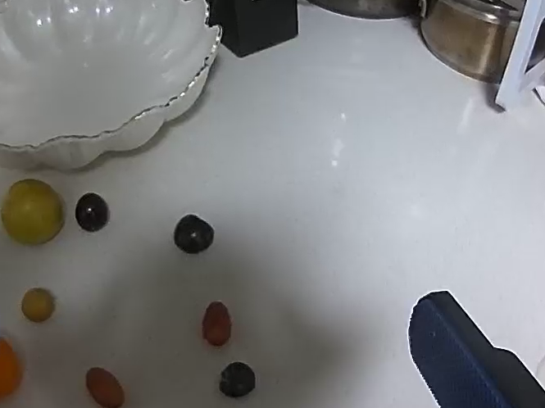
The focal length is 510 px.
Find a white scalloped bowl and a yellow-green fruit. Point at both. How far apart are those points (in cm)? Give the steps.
White scalloped bowl: pixel (65, 76), depth ≈ 51.2 cm
Yellow-green fruit: pixel (34, 209), depth ≈ 35.0 cm
Difference across the image ≈ 11.9 cm
Depth difference = 51.2 - 35.0 = 16.2 cm
Straight-line distance = sqrt(difference across the image^2 + depth difference^2) = sqrt(11.9^2 + 16.2^2) = 20.1 cm
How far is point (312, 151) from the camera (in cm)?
42.7
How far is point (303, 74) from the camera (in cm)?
50.6
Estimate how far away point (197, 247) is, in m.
0.349
